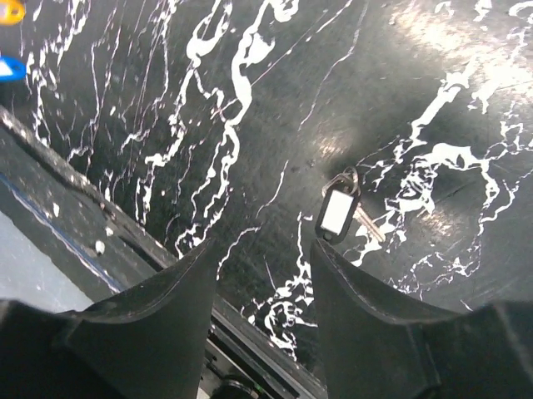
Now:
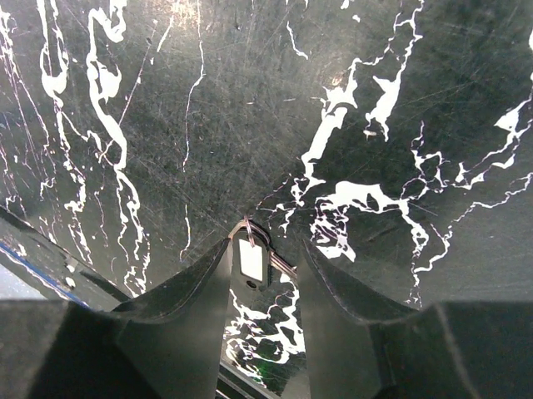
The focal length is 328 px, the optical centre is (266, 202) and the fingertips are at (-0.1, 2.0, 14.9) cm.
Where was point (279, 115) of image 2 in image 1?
[404, 89]
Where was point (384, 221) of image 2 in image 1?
[466, 177]
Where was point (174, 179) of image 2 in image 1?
[286, 137]
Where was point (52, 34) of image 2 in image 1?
[221, 8]
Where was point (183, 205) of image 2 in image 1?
[284, 161]
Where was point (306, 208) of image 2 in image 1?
[402, 165]
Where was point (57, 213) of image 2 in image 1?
[132, 167]
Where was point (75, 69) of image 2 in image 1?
[229, 37]
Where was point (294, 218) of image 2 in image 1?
[389, 173]
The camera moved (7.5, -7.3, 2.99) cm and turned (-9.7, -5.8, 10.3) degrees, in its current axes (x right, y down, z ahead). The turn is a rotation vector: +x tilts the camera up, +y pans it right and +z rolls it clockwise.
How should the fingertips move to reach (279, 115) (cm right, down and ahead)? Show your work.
In image 1: (404, 89)
Lens distortion: small
With the camera's turn undone = (404, 89) rotated by (9.7, 5.8, -10.3) degrees = (428, -15)
Shift in x = 428 - 279 = 149 px
Pixels from centre = 428 - 266 = 162 px
Depth = (focal length × move right - pixels from centre × move ahead) / shift = (328 × 7.5 - 162 × 2.99) / 149 = (2460 - 484.38) / 149 = 1975.62 / 149 = 13.3 cm
Right of the camera = (x - centre x) × depth / focal length = (279 - 266) × 13.3 / 328 = 0.5 cm
Down from the camera = (y - centre y) × depth / focal length = (115 - 202) × 13.3 / 328 = -3.5 cm
From the fingertips = (right, down, depth) - fingertips = (0.5, -3.5, 13.3) - (-0.1, 2.0, 14.9) = (0.6, -5.5, -1.6) cm
Is that point where the fingertips would close? no
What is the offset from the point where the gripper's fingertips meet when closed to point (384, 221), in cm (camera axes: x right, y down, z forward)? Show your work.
In image 1: (466, 177)
Lens distortion: small
With the camera's turn undone = (466, 177) rotated by (9.7, 5.8, -10.3) degrees = (510, 73)
Shift in y = 73 - 221 = -148 px
Pixels from centre = 73 - 202 = -129 px
Depth = (focal length × move down - pixels from centre × move ahead) / shift = (328 × (-7.3) - (-129) × 2.99) / (-148) = (-2394.4 - (-385.71)) / (-148) = -2008.69 / (-148) = 13.6 cm
Right of the camera = (x - centre x) × depth / focal length = (384 - 266) × 13.6 / 328 = 4.9 cm
Down from the camera = (y - centre y) × depth / focal length = (221 - 202) × 13.6 / 328 = 0.8 cm
From the fingertips = (right, down, depth) - fingertips = (4.9, 0.8, 13.6) - (-0.1, 2.0, 14.9) = (5.0, -1.2, -1.3) cm
Is that point where the fingertips would close? no
